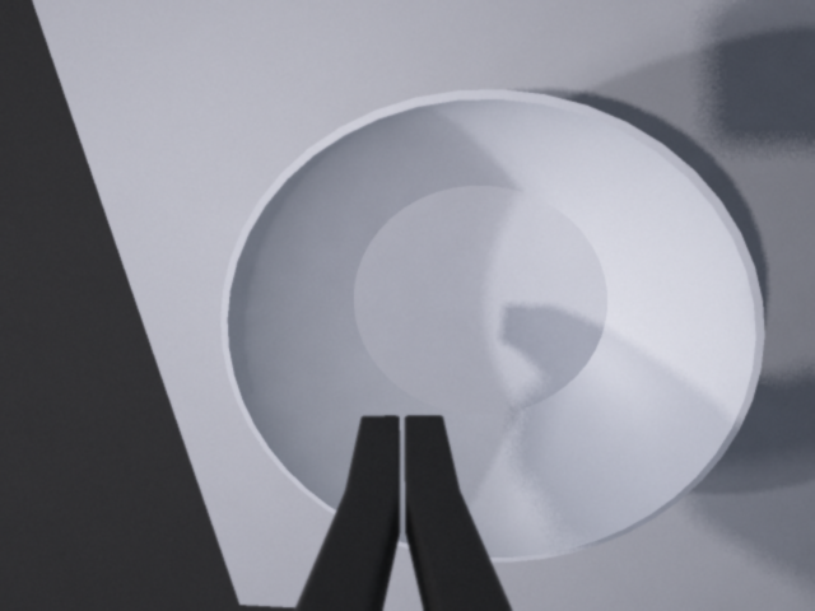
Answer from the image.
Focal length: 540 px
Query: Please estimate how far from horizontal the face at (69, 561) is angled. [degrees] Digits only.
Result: 0
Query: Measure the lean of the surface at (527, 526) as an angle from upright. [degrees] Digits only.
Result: 23
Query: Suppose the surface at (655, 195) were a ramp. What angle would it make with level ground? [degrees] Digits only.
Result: 58
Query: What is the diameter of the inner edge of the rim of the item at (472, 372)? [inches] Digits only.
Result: 7.0
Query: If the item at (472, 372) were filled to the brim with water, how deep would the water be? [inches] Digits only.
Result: 2.0
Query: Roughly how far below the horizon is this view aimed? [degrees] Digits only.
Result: 64
